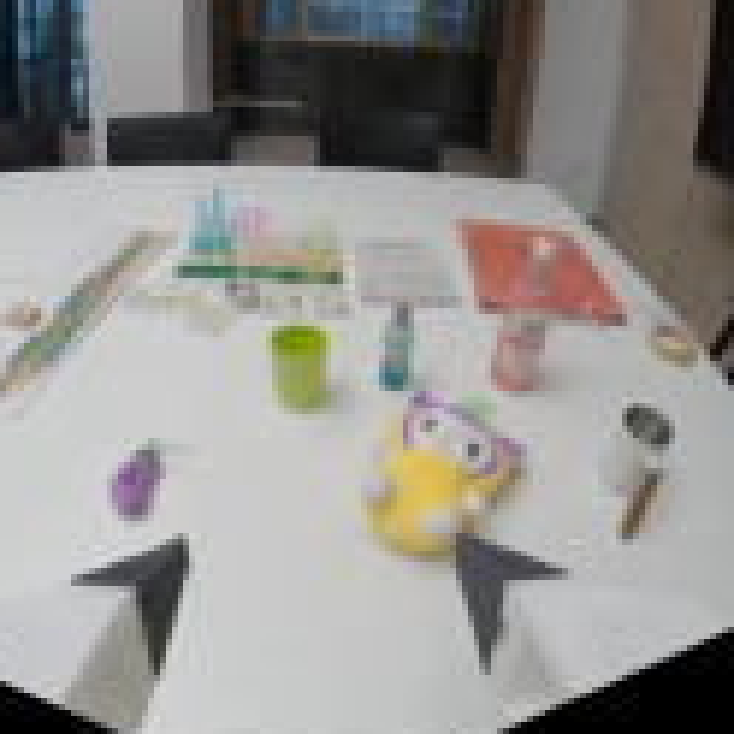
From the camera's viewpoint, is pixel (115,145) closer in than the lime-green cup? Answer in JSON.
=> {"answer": false}
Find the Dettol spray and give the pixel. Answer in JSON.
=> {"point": null}
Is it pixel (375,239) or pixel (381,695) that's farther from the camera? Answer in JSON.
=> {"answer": "pixel (375,239)"}
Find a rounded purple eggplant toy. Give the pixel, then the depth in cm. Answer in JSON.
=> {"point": [133, 482], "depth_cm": 50.2}
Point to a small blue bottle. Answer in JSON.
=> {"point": [399, 346]}
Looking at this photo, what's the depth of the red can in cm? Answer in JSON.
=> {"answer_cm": null}
